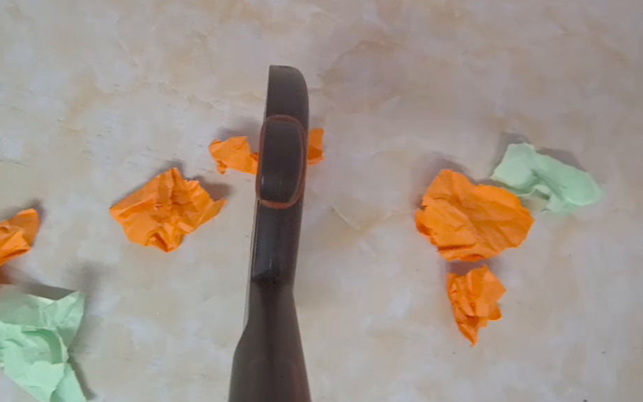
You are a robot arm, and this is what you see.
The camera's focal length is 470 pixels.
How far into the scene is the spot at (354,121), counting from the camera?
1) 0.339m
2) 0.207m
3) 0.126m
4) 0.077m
1) 0.339m
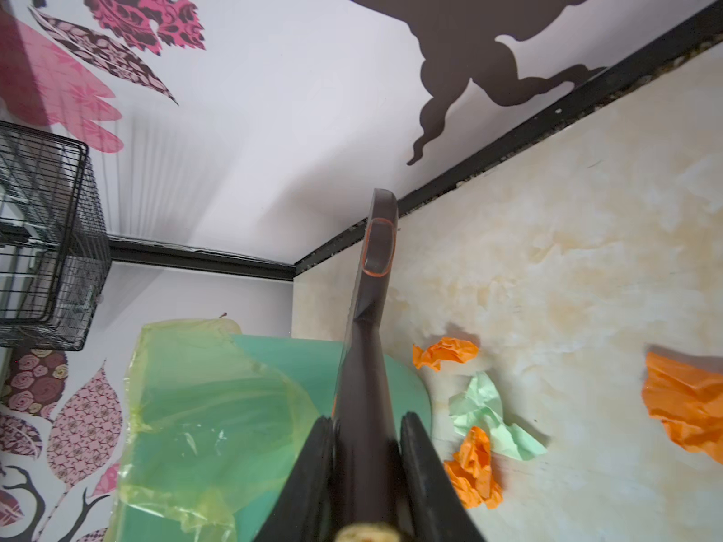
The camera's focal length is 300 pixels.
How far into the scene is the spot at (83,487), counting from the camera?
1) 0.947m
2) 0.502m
2) 0.502m
